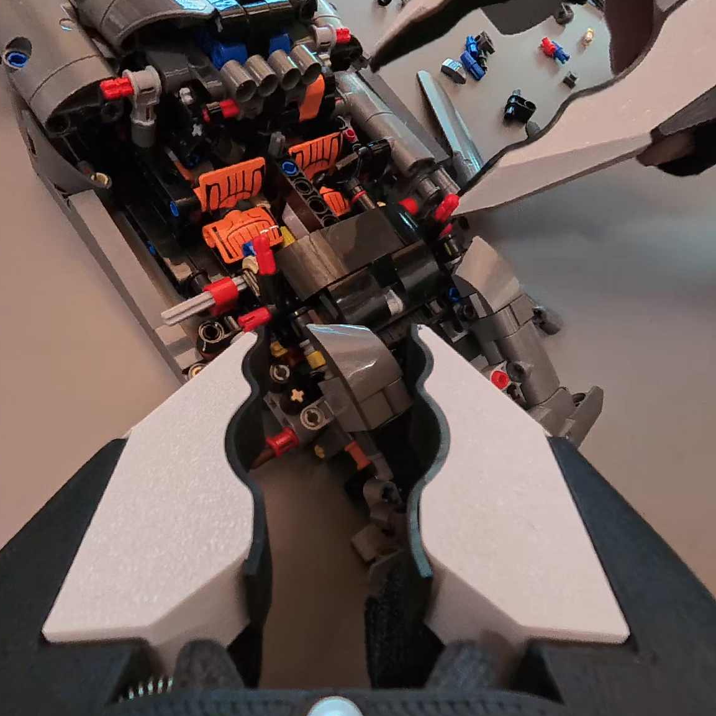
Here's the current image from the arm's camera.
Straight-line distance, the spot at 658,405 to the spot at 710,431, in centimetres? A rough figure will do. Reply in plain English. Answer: The estimated distance from the spot at 710,431 to the spot at 658,405 is 3 cm.
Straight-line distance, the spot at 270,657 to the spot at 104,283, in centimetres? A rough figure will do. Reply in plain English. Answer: The estimated distance from the spot at 104,283 to the spot at 270,657 is 13 cm.
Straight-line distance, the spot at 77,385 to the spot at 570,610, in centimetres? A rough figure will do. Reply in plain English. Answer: The estimated distance from the spot at 570,610 to the spot at 77,385 is 14 cm.
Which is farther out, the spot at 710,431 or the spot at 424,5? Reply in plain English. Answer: Between the spot at 710,431 and the spot at 424,5, the one lying at greater depth is the spot at 710,431.
